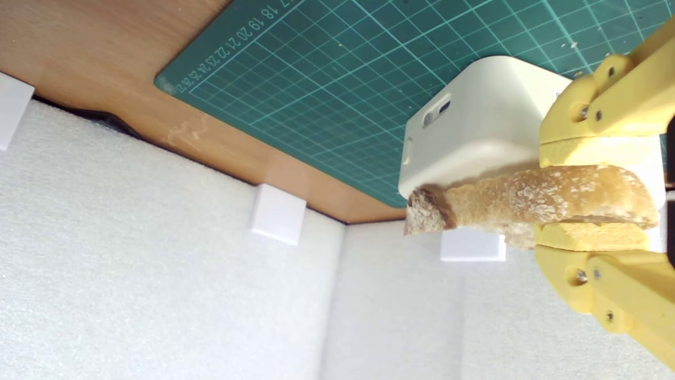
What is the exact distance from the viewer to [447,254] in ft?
1.50

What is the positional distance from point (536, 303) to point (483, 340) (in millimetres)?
66

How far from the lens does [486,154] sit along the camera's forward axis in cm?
21.0

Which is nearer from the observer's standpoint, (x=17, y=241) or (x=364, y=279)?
(x=17, y=241)

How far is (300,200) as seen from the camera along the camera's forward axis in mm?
540

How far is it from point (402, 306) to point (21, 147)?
0.44m

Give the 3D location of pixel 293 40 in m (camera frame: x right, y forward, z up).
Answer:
(-0.020, 0.242, 0.097)

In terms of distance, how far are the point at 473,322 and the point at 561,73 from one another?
0.28 m

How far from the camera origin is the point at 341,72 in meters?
0.26

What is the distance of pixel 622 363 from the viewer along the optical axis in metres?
0.32

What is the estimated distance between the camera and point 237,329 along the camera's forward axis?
475mm

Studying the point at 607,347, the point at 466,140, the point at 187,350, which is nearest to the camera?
the point at 466,140

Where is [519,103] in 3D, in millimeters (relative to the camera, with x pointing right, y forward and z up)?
(103, 211, 51)

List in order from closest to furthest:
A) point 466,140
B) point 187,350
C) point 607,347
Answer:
1. point 466,140
2. point 607,347
3. point 187,350

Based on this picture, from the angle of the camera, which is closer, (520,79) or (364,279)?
(520,79)

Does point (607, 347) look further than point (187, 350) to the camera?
No

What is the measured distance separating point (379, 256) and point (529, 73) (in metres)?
0.36

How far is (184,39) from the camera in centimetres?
26.5

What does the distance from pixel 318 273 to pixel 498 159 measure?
0.39 meters

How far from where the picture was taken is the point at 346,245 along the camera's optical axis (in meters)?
0.60

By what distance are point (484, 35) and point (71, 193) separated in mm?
382

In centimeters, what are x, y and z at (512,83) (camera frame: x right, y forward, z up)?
(10.1, 21.5, 6.3)

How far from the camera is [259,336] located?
493 millimetres
